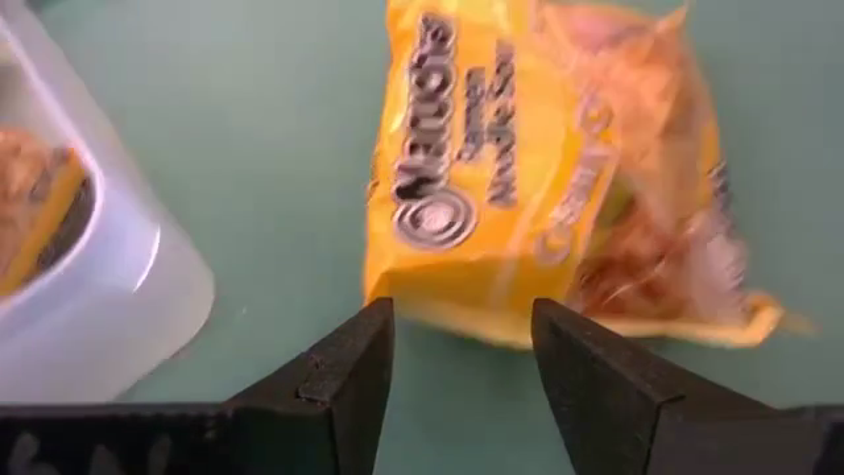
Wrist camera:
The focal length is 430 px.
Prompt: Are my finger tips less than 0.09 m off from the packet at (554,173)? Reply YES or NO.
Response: YES

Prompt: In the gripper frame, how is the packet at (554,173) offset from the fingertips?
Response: right: 0.022 m, up: 0.035 m and forward: 0.011 m

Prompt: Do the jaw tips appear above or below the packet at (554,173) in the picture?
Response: below

